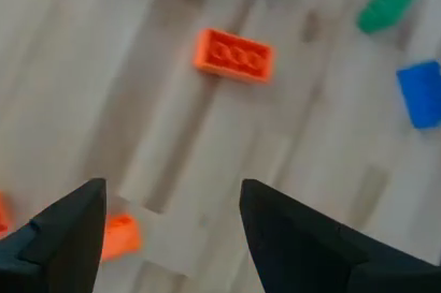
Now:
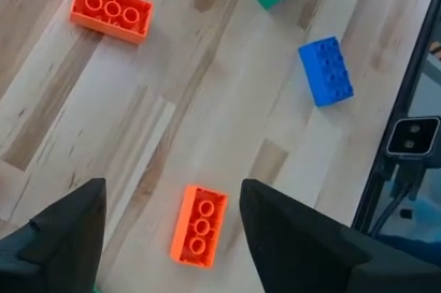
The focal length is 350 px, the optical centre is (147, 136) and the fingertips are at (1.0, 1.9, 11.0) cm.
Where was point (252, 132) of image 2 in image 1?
[356, 160]
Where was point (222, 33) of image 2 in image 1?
[327, 64]
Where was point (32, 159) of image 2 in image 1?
[169, 203]
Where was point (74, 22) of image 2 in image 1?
[199, 68]
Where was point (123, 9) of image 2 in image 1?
[246, 55]
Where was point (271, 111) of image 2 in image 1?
[373, 137]
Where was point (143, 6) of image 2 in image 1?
[264, 51]
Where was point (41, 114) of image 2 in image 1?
[174, 159]
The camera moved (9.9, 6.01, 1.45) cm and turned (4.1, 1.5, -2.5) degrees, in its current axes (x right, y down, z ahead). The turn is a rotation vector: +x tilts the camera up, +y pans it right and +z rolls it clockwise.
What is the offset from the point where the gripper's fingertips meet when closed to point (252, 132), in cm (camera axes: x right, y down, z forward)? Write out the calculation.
In image 1: (356, 160)
Lens distortion: small
Corrected for the turn = (356, 160) rotated by (-4.1, -1.5, 2.5) degrees = (344, 194)
Parallax in x = 344 − 252 = 92 px
Pixels from centre = 344 − 147 = 197 px
Depth = (focal length × move right − pixels from centre × move ahead) / parallax = (350 × 9.9 − 197 × 1.45) / 92 = (3465 − 285.65) / 92 = 3179.35 / 92 = 34.6 cm
Right of the camera = (x − centre x) × depth / focal length = (252 − 147) × 34.6 / 350 = 10.4 cm
Down from the camera = (y − centre y) × depth / focal length = (132 − 136) × 34.6 / 350 = -0.4 cm
Offset = (right, down, depth) − fingertips = (10.4, -0.4, 34.6) − (1.0, 1.9, 11.0) = (9.4, -2.3, 23.6) cm
Is that point where the fingertips would close? no
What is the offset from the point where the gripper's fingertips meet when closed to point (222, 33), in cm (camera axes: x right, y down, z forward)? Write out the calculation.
In image 1: (327, 64)
Lens distortion: small
Corrected for the turn = (327, 64) rotated by (-4.1, -1.5, 2.5) degrees = (316, 98)
Parallax in x = 316 − 222 = 94 px
Pixels from centre = 316 − 147 = 169 px
Depth = (focal length × move right − pixels from centre × move ahead) / parallax = (350 × 9.9 − 169 × 1.45) / 94 = (3465 − 245.05) / 94 = 3219.95 / 94 = 34.3 cm
Right of the camera = (x − centre x) × depth / focal length = (222 − 147) × 34.3 / 350 = 7.3 cm
Down from the camera = (y − centre y) × depth / focal length = (33 − 136) × 34.3 / 350 = -10.1 cm
Offset = (right, down, depth) − fingertips = (7.3, -10.1, 34.3) − (1.0, 1.9, 11.0) = (6.3, -12.0, 23.3) cm
Is that point where the fingertips would close? no
